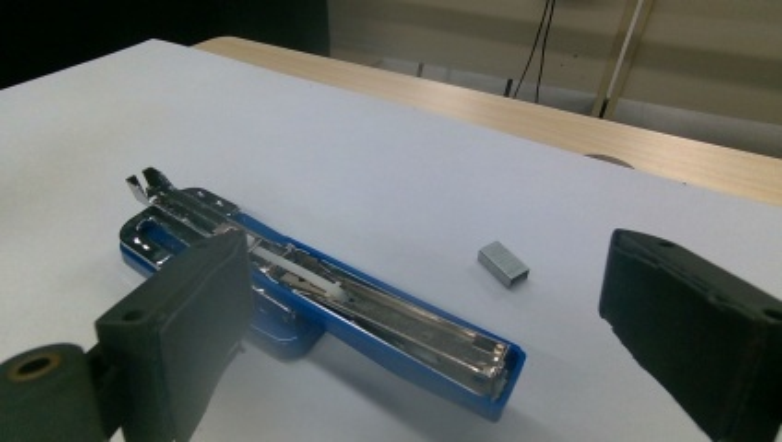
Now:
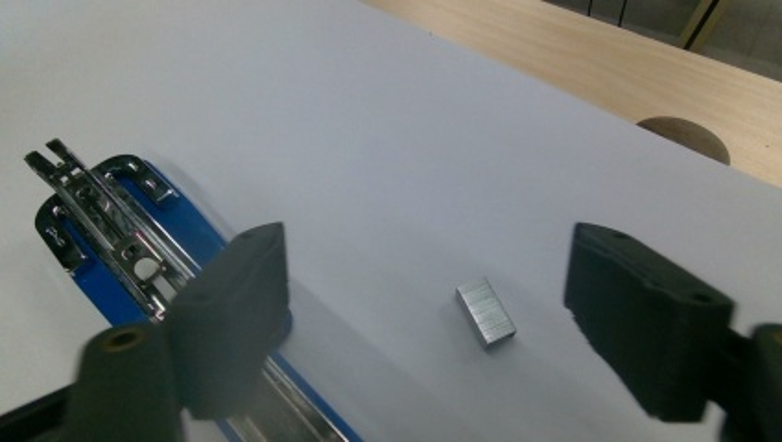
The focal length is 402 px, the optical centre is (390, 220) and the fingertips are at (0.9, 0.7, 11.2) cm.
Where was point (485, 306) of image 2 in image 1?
[503, 257]
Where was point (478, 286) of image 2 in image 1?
[495, 247]
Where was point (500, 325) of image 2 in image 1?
[517, 267]
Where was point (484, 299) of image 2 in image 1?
[501, 254]
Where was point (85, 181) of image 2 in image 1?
[177, 196]
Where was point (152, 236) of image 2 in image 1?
[241, 226]
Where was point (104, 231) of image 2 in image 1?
[196, 227]
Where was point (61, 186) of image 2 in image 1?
[152, 203]
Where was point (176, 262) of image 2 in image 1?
[267, 238]
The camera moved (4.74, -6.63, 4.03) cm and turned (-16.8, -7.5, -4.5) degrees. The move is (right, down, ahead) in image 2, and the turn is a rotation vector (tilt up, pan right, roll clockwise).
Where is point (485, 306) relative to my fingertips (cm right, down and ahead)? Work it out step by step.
In image 1: (503, 257)
Lens distortion: small
With the camera's turn undone = (503, 257) rotated by (16.8, 7.5, 4.5) degrees = (566, 148)
Disparity in y = 148 - 306 = -158 px
Pixels from centre = 148 - 220 = -72 px
Depth = (focal length * move down - pixels from centre * move ahead) / disparity = (402 * (-6.63) - (-72) * 4.03) / (-158) = (-2665.26 - (-290.16)) / (-158) = -2375.1 / (-158) = 15.0 cm
Right of the camera = (x - centre x) * depth / focal length = (485 - 390) * 15.0 / 402 = 3.5 cm
Down from the camera = (y - centre y) * depth / focal length = (306 - 220) * 15.0 / 402 = 3.2 cm
From the fingertips = (right, down, depth) - fingertips = (3.5, 3.2, 15.0) - (0.9, 0.7, 11.2) = (2.6, 2.5, 3.8) cm
Would closing now pinch that exact spot? no
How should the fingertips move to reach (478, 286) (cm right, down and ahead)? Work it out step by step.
In image 1: (495, 247)
Lens distortion: small
With the camera's turn undone = (495, 247) rotated by (16.8, 7.5, 4.5) degrees = (559, 137)
Disparity in y = 137 - 286 = -149 px
Pixels from centre = 137 - 220 = -83 px
Depth = (focal length * move down - pixels from centre * move ahead) / disparity = (402 * (-6.63) - (-83) * 4.03) / (-149) = (-2665.26 - (-334.49)) / (-149) = -2330.77 / (-149) = 15.6 cm
Right of the camera = (x - centre x) * depth / focal length = (478 - 390) * 15.6 / 402 = 3.4 cm
Down from the camera = (y - centre y) * depth / focal length = (286 - 220) * 15.6 / 402 = 2.6 cm
From the fingertips = (right, down, depth) - fingertips = (3.4, 2.6, 15.6) - (0.9, 0.7, 11.2) = (2.5, 1.9, 4.4) cm
Would closing now pinch that exact spot? no
